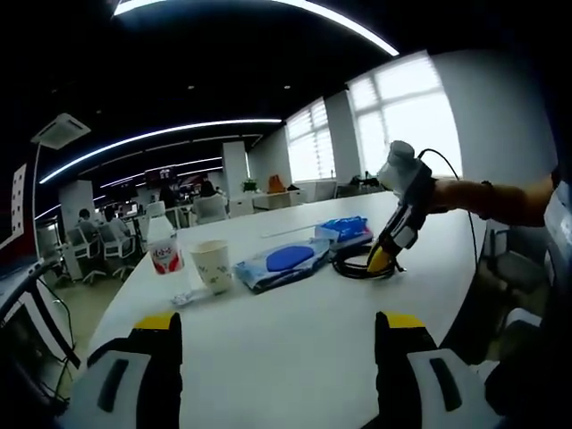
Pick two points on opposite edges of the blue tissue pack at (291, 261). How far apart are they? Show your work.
Physical size ~ 19.0 cm
Endpoints: (239, 279), (328, 250)
Apparent size = sqrt((328 - 239)**2 + (279 - 250)**2) = 94 px
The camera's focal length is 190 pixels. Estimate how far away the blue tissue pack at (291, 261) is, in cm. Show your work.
Distance from the camera = focal length * physical size / apparent size = 190 * 19.0 / 94 = 38.4 cm
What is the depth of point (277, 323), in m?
0.225
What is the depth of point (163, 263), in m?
0.252
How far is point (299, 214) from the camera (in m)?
1.022
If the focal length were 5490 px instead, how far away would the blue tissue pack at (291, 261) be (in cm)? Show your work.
Distance from the camera = focal length * physical size / apparent size = 5490 * 19.0 / 94 = 1109.7 cm
